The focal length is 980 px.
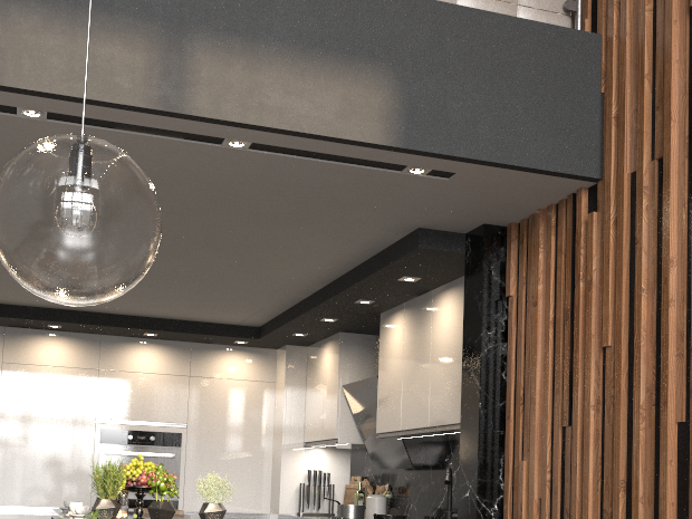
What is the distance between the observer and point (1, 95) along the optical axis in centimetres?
342

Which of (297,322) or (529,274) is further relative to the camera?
(297,322)

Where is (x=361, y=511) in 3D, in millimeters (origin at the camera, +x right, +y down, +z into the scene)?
(107, 1768, 6711)

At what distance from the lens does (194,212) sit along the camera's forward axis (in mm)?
4722

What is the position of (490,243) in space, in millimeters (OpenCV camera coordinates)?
(686, -69, 4708)

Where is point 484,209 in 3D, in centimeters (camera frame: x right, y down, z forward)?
(63, -22, 449)

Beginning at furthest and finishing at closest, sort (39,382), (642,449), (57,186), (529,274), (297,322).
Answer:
(39,382), (297,322), (529,274), (642,449), (57,186)

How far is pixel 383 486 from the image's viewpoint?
23.1ft

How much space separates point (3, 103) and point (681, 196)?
2.39 m

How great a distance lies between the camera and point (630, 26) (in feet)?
13.1

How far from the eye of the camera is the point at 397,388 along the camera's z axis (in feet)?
19.9

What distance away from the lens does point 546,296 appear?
4.31 meters

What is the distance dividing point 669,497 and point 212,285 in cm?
369

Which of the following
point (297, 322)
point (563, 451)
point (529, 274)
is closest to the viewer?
point (563, 451)

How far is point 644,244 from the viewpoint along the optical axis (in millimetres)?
3666

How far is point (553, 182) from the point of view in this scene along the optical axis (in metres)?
4.09

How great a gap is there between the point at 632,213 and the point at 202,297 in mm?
3629

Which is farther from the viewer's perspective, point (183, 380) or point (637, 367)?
point (183, 380)

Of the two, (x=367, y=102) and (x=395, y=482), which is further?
(x=395, y=482)

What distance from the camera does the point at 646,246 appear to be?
367 centimetres

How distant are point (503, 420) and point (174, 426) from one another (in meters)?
4.06

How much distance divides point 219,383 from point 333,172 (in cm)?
440

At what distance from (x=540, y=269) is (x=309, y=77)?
139 cm
